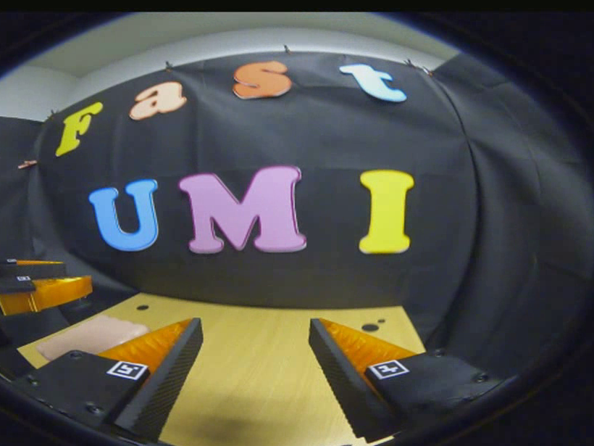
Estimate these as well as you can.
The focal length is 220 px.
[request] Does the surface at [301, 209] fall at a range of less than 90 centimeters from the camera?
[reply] Yes
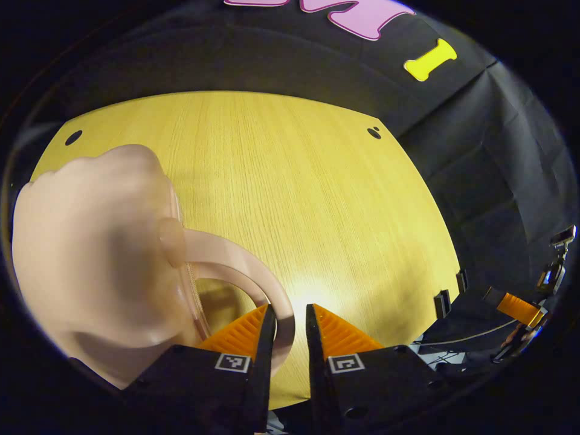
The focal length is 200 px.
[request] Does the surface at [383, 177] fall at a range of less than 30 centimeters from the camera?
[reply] No
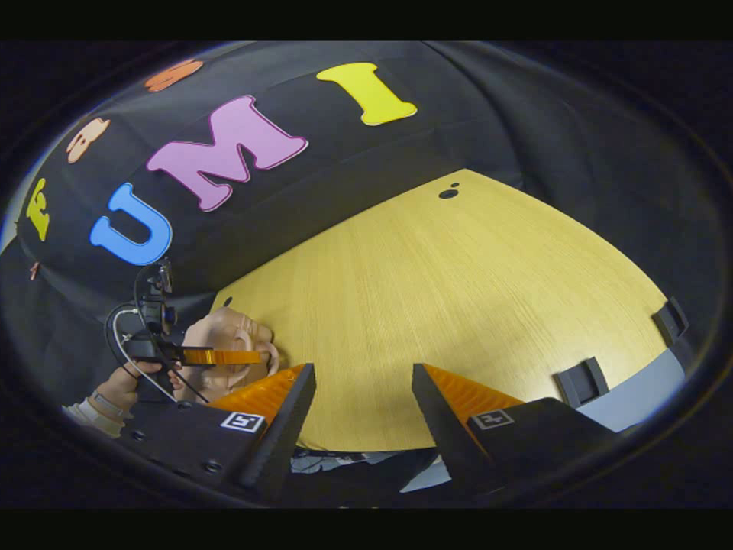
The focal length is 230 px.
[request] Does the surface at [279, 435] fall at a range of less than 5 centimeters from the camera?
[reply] No
